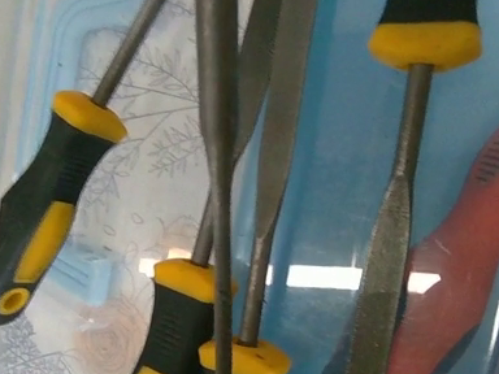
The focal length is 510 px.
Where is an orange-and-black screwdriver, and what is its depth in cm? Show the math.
Pixel: (37, 209)
Endpoints: (51, 117), (110, 148)
Apparent size = sqrt((110 - 51)**2 + (148 - 117)**2) = 67 px
Actual size ~ 1.4 cm
Distance = focal length * actual size / apparent size = 510 * 1.4 / 67 = 10.7 cm
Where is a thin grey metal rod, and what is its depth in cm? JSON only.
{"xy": [100, 96], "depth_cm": 11.0}
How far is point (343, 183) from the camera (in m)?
0.169
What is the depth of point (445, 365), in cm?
14.0
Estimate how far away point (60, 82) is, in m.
0.223
